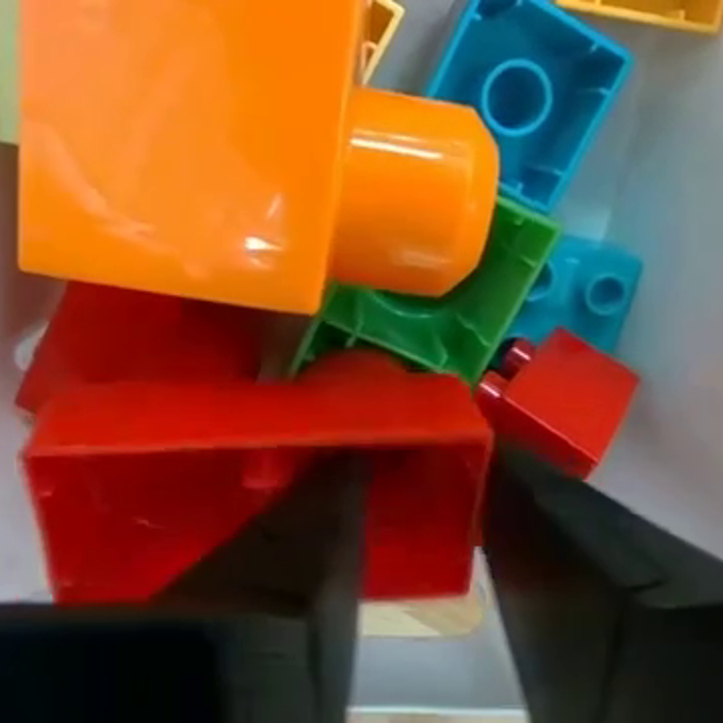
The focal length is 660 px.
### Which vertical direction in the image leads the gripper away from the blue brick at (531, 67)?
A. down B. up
A.

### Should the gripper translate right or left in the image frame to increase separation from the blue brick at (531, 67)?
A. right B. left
B.

